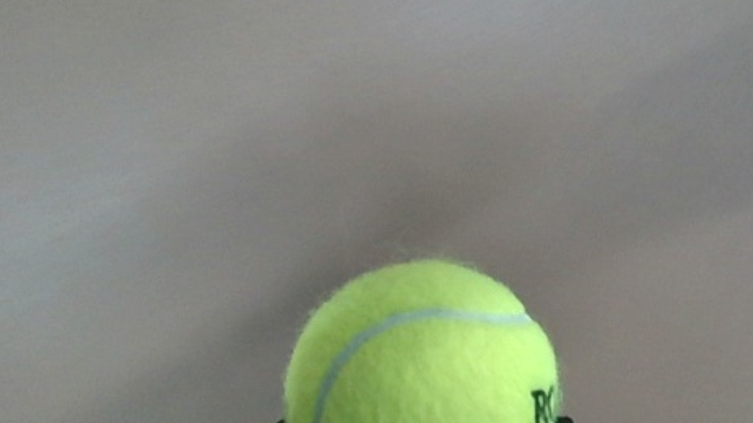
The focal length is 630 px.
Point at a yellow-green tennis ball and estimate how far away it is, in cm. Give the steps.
Location: (423, 379)
Edge pixels: (287, 414), (555, 414)
Apparent size = 555 - 287 = 268 px
Physical size ~ 5.8 cm
Depth = focal length * physical size / apparent size = 630 * 5.8 / 268 = 13.6 cm
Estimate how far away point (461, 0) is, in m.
0.246
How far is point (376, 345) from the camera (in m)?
0.129
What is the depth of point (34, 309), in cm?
28.3
